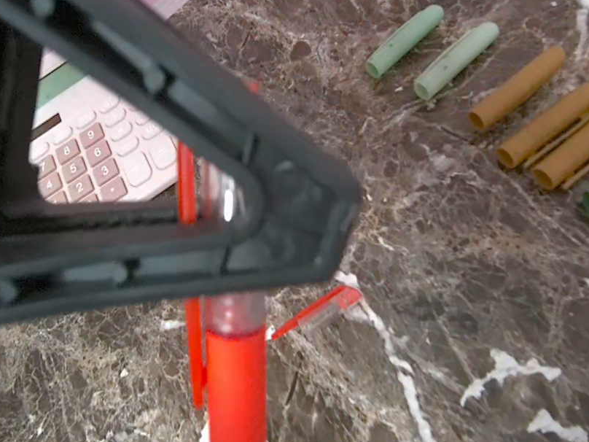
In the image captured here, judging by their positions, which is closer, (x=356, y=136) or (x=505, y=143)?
(x=505, y=143)

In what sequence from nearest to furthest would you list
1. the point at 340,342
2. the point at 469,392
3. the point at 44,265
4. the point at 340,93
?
the point at 44,265 < the point at 469,392 < the point at 340,342 < the point at 340,93

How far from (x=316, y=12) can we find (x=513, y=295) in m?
0.234

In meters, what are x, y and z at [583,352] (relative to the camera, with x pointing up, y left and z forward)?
(-0.054, -0.125, 0.243)

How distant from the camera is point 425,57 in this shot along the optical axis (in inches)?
13.22

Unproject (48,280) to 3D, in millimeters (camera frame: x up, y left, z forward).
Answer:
(-8, 35, 64)

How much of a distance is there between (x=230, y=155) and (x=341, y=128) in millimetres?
268

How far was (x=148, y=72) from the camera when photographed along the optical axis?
0.196 feet

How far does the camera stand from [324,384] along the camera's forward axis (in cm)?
25.7

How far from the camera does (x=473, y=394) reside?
24.3 cm

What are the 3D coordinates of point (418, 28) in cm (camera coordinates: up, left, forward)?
(11.6, -7.7, 33.2)

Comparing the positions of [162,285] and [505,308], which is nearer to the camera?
[162,285]

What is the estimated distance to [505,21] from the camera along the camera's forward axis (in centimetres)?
33.3

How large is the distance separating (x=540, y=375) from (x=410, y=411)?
0.058 metres

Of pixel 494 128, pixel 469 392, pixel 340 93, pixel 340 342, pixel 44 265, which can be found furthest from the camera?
pixel 340 93

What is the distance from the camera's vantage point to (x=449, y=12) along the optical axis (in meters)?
0.347

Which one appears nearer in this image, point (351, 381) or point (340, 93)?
point (351, 381)

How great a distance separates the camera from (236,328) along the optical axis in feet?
0.246

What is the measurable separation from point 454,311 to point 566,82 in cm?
14.3

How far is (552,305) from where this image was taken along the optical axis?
9.98 inches

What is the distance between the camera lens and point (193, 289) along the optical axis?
6.8 centimetres

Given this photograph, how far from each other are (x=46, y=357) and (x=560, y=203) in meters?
0.308
